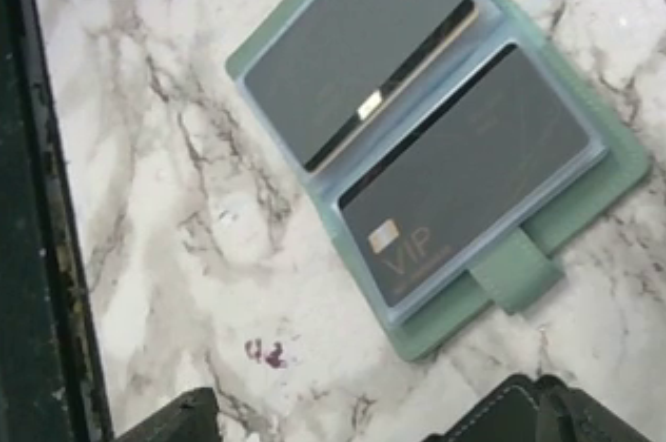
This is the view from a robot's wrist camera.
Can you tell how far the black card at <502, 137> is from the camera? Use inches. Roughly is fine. 11
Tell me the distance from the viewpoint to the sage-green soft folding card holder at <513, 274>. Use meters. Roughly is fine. 0.26
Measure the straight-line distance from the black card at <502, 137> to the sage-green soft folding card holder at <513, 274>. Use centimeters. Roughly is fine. 5
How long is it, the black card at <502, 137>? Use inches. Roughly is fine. 3
